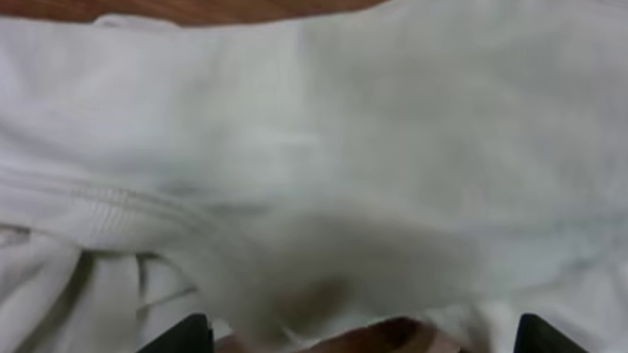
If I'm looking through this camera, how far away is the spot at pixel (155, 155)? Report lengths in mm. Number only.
129
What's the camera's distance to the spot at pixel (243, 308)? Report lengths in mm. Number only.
140
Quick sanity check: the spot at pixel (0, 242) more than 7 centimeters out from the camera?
yes
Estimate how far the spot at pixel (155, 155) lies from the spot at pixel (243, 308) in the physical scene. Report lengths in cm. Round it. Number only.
5
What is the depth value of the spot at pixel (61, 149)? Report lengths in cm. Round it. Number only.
12
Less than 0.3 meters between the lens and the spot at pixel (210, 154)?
yes
